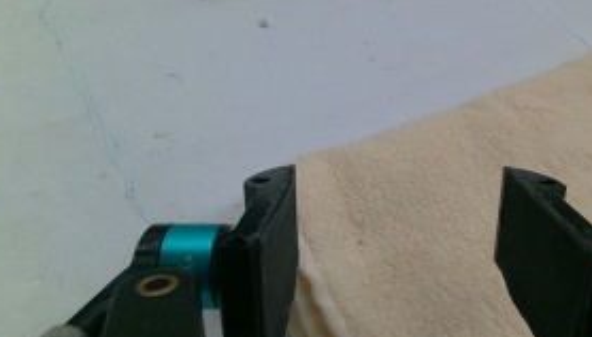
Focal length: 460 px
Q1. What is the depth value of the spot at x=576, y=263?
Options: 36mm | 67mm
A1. 67mm

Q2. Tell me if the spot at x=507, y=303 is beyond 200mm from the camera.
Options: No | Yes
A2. No

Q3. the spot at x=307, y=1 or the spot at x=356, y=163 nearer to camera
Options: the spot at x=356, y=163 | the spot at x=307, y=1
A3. the spot at x=356, y=163

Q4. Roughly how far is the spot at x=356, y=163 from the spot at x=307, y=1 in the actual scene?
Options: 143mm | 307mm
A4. 143mm

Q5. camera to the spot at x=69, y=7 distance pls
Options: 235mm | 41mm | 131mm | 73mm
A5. 235mm

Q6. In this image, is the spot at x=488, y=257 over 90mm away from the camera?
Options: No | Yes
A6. Yes

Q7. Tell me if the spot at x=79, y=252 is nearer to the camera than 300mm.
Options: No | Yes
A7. Yes

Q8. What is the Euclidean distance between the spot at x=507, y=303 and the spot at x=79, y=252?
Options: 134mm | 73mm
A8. 134mm

